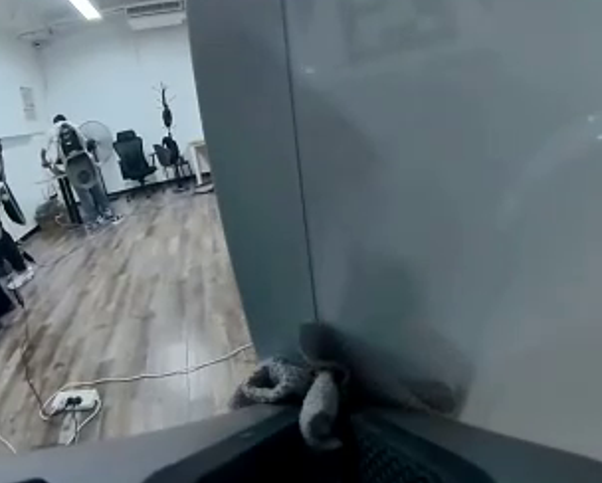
Query: What's the spatial distance between the point at column 202, row 274 and the point at column 187, row 70 in meters? A rough figure will do.
Result: About 4.3m apart.
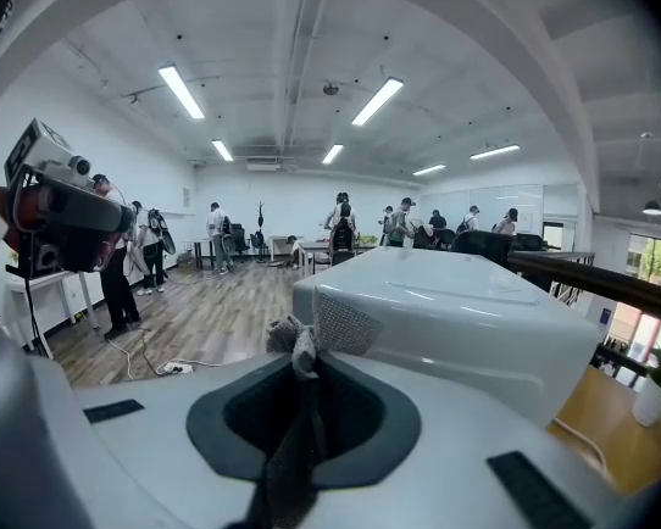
Query: What's the spatial distance between the point at column 290, row 340 and the point at column 185, row 120 in meters? A rough figure will do.
Result: About 4.8m apart.
